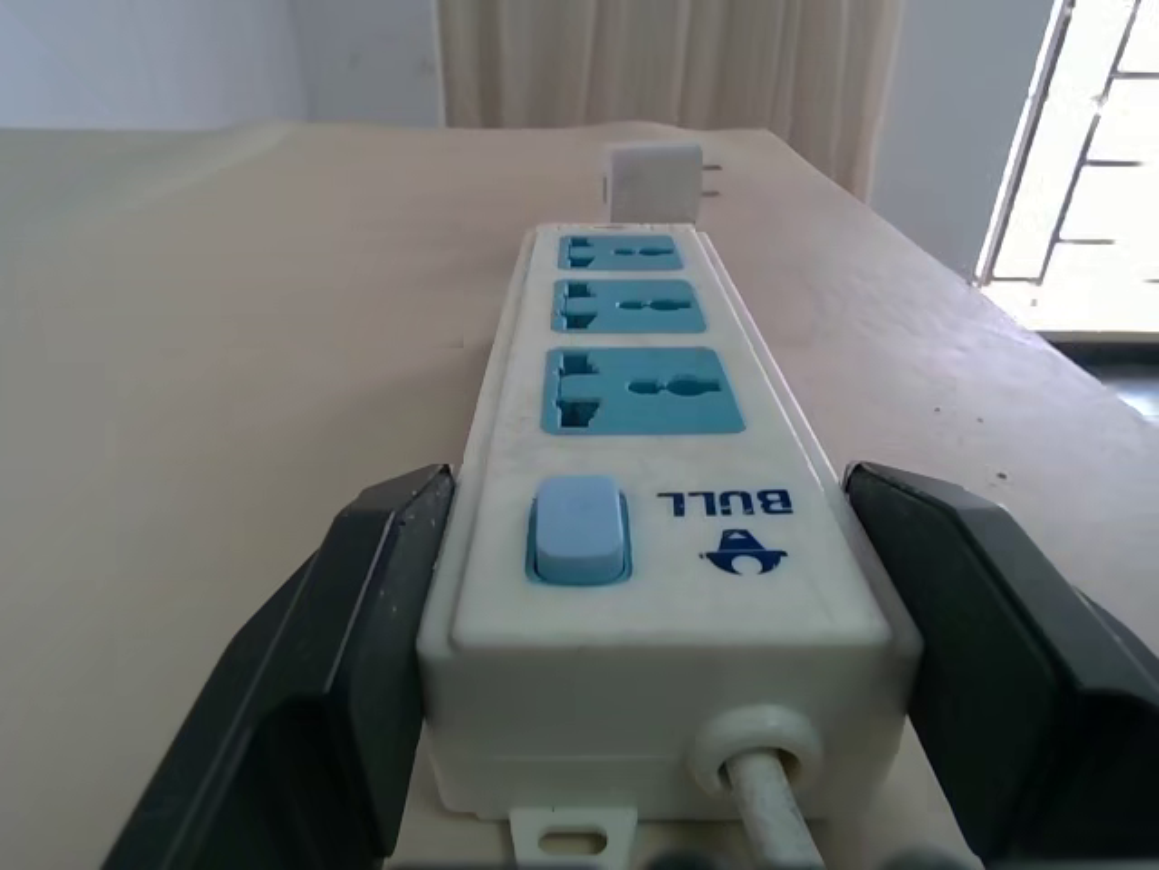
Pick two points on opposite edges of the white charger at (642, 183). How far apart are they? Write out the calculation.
True size ≈ 4.0 cm
Endpoints: (605, 183), (701, 183)
Apparent size = 701 − 605 = 96 px
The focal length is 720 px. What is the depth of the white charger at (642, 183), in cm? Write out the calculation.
Distance = focal length × true size / apparent size = 720 × 4.0 / 96 = 30.0 cm
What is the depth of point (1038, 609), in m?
0.07
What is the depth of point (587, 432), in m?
0.11
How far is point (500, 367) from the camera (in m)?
0.14
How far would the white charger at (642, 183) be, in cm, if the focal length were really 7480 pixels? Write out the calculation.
Distance = focal length × true size / apparent size = 7480 × 4.0 / 96 = 311.7 cm
